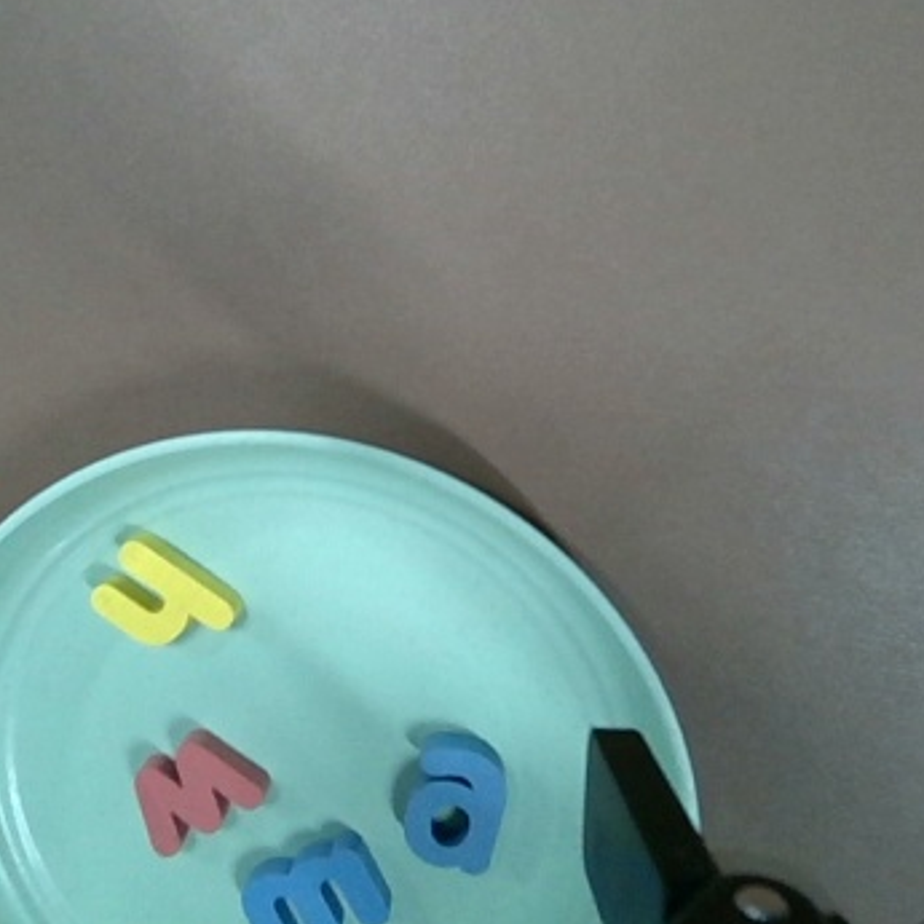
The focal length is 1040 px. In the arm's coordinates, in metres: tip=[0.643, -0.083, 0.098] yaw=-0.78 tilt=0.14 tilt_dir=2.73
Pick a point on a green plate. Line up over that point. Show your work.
Green plate: at (33, 582)
Spot straight below the gripper: (359, 576)
Error right in the picture ~ -0.086 m
Error up in the picture ~ -0.002 m
Picture right, in the arm's axes = (cos(yaw), sin(yaw)) = (cos(-0.78), sin(-0.78)) = (0.711, -0.703)
Picture up, in the arm's axes = (-sin(yaw), cos(yaw)) = (0.703, 0.711)
Move = error right * picture right + error up * picture up = -0.086 * (0.711, -0.703) + (-0.002) * (0.703, 0.711) = (-0.063, 0.059) m
Goal = tip + move = (0.643, -0.083) + (-0.063, 0.059) = (0.580, -0.024) m
Length of the move = sqrt((-0.063)**2 + 0.059**2) = 0.086 m
Lined up before the move (within 0.02 m)? 0.086 >= 0.02, so no
